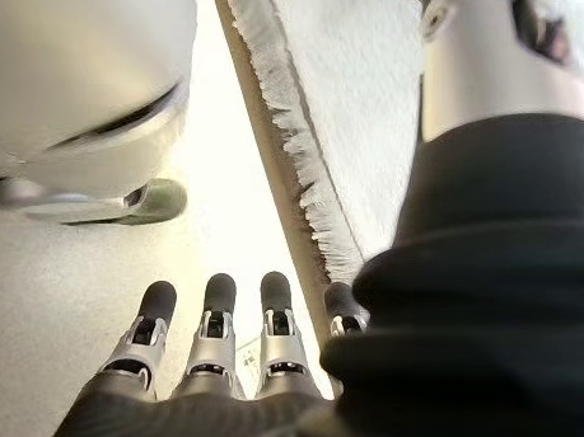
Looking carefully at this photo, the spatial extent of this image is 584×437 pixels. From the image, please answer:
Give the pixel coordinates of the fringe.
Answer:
(276, 85)

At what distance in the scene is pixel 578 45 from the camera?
0.295 meters

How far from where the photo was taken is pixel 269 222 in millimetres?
529

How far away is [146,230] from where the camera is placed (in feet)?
1.593

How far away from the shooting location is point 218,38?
1.526 feet

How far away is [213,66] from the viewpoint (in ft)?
1.558

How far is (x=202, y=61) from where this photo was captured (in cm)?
47.3

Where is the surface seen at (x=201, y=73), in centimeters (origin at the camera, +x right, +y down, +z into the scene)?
(-11.5, -18.7, 47.7)

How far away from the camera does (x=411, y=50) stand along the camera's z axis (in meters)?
0.310

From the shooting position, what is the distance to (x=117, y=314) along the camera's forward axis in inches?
18.83
